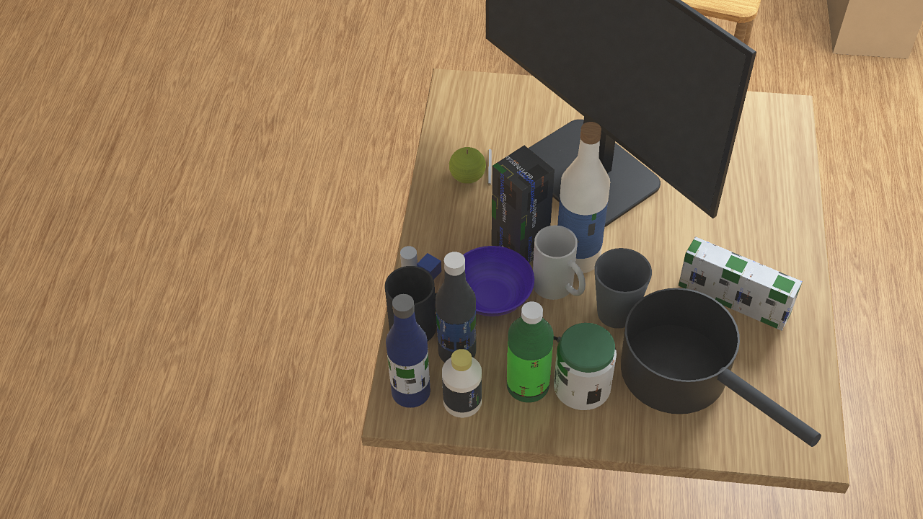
Please report the distance between the lens and the bowl at (498, 279).
[1] 2.97 m
[2] 4.57 m
[3] 1.92 m
[4] 7.05 m
=> [3]
Please report the distance between the lens and the bottle at (585, 198).
[1] 3.21 m
[2] 1.79 m
[3] 5.77 m
[4] 0.99 m
=> [2]
Please report the distance between the lens and the cylinder at (408, 256).
[1] 1.92 m
[2] 3.25 m
=> [1]
Please report the distance between the lens and pixel (657, 151).
[1] 1.86 m
[2] 3.48 m
=> [1]
Please report the distance between the lens and pixel (614, 300).
[1] 4.76 m
[2] 1.79 m
[3] 2.92 m
[4] 1.10 m
=> [2]
Please report the distance between the lens and pixel (701, 284).
[1] 1.88 m
[2] 3.91 m
=> [1]
If I'm looking through this camera, how far away is pixel (30, 365)?
[1] 2.90 m
[2] 4.26 m
=> [1]
